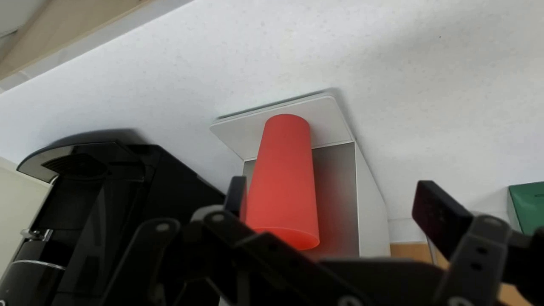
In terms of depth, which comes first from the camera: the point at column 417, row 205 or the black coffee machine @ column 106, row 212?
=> point at column 417, row 205
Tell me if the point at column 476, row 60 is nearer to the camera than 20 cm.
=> No.
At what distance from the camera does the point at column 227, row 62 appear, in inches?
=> 14.4
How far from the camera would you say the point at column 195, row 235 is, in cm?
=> 11.3
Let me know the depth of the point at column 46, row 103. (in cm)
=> 48.0
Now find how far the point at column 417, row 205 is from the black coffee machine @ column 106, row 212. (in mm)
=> 478
